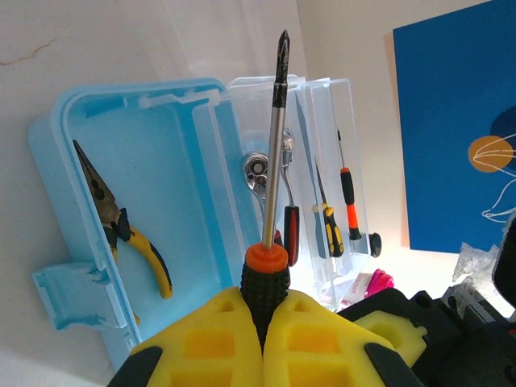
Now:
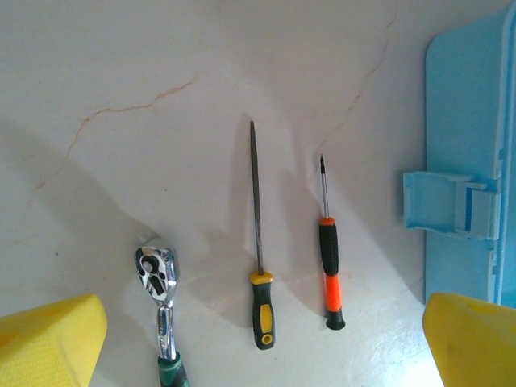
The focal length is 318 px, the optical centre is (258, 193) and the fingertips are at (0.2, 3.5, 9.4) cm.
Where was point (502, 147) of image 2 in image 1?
[97, 238]
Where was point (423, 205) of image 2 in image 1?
[69, 300]
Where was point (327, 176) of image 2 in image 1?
out of view
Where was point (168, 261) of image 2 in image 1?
out of view
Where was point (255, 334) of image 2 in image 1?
out of view
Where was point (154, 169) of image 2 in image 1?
out of view
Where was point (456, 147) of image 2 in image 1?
[77, 236]
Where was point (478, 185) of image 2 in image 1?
[95, 276]
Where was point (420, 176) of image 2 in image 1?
[53, 271]
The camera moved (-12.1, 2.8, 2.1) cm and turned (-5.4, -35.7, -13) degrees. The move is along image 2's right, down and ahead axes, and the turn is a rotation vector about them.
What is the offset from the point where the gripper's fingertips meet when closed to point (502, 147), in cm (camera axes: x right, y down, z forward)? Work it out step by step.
In image 1: (97, 238)
Lens distortion: small
Without the rotation = (97, 238) rotated by (5.4, 35.7, 13) degrees = (304, 192)
Parallax in x = 304 - 502 = -198 px
Pixels from centre = 304 - 258 = 46 px
Depth = (focal length * move right - pixels from centre * move ahead) / parallax = (318 * (-12.1) - 46 * 2.1) / (-198) = (-3847.8 - 96.6) / (-198) = -3944.4 / (-198) = 19.9 cm
Right of the camera: about 15.5 cm
Down from the camera: about -2.9 cm
Offset = (right, down, depth) - fingertips = (15.5, -2.9, 19.9) - (0.2, 3.5, 9.4) = (15.3, -6.4, 10.5) cm
Would the fingertips close on that exact spot? no
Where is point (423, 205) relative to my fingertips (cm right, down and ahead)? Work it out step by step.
In image 1: (69, 300)
Lens distortion: small
Without the rotation = (69, 300) rotated by (5.4, 35.7, 13) degrees = (273, 237)
Parallax in x = 273 - 423 = -150 px
Pixels from centre = 273 - 258 = 15 px
Depth = (focal length * move right - pixels from centre * move ahead) / parallax = (318 * (-12.1) - 15 * 2.1) / (-150) = (-3847.8 - 31.5) / (-150) = -3879.3 / (-150) = 25.9 cm
Right of the camera: about 13.6 cm
Down from the camera: about 1.0 cm
Offset = (right, down, depth) - fingertips = (13.6, 1.0, 25.9) - (0.2, 3.5, 9.4) = (13.4, -2.5, 16.5) cm
Would the fingertips close on that exact spot? no
